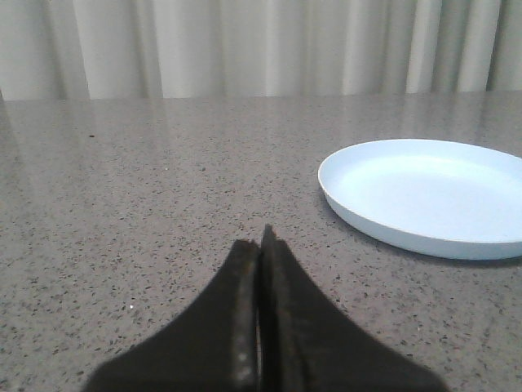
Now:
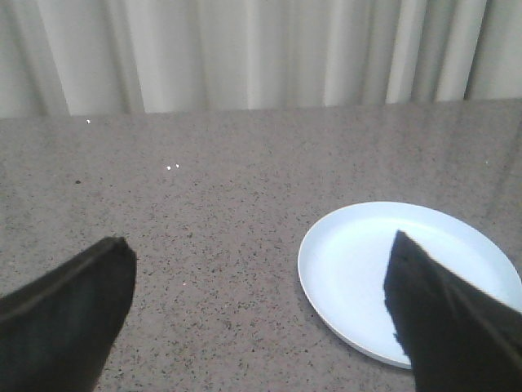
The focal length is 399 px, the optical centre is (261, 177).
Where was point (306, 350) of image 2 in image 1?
[328, 246]
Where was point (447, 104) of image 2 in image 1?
[469, 93]
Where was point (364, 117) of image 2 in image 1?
[383, 101]
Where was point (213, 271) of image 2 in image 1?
[226, 192]
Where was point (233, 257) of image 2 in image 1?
[248, 183]
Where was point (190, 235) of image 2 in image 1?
[203, 169]
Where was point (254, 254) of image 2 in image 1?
[271, 182]
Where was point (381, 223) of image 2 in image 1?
[407, 161]
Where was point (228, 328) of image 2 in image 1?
[241, 229]
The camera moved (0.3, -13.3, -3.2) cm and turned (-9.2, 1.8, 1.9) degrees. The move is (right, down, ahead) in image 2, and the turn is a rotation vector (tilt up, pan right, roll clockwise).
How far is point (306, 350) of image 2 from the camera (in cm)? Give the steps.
Same point in image 1: (328, 246)
Lens distortion: small
Without the rotation = (328, 246) rotated by (9.2, -1.8, -1.9) degrees = (315, 179)
Disparity in y = 179 − 350 = -171 px
Pixels from centre = 179 − 177 = 2 px
Depth = (focal length × move down − pixels from centre × move ahead) / disparity = (399 × (-13.3) − 2 × (-3.2)) / (-171) = (-5306.7 − (-6.4)) / (-171) = -5300.3 / (-171) = 31.0 cm
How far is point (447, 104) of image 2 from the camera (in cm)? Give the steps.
Same point in image 1: (469, 93)
Lens distortion: small
Without the rotation = (469, 93) rotated by (9.2, -1.8, -1.9) degrees = (459, 18)
Disparity in y = 18 − 104 = -86 px
Pixels from centre = 18 − 177 = -159 px
Depth = (focal length × move down − pixels from centre × move ahead) / disparity = (399 × (-13.3) − (-159) × (-3.2)) / (-86) = (-5306.7 − 508.8) / (-86) = -5815.5 / (-86) = 67.6 cm
